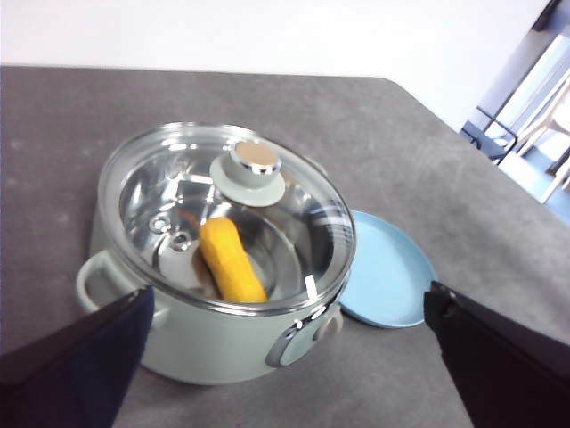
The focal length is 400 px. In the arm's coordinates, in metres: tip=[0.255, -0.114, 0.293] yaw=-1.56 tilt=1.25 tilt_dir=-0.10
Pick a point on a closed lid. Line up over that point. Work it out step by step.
Closed lid: at (247, 172)
Spot straight below the gripper: below the image
Error right in the image ≈ -0.009 m
Error up in the image ≈ 0.194 m
Image right, in the arm's axes = (cos(yaw), sin(yaw)) = (cos(-1.56), sin(-1.56)) = (0.011, -1.000)
Image up, in the arm's axes = (-sin(yaw), cos(yaw)) = (1.000, 0.011)
Move = error right × image right + error up × image up = -0.009 × (0.011, -1.000) + 0.194 × (1.000, 0.011) = (0.194, 0.011) m
Goal = tip + move = (0.255, -0.114) + (0.194, 0.011) = (0.449, -0.103) m
Length of the move = √(0.194² + 0.011²) = 0.194 m
Lined up already (within 0.02 m)? 0.194 ≥ 0.02, so no
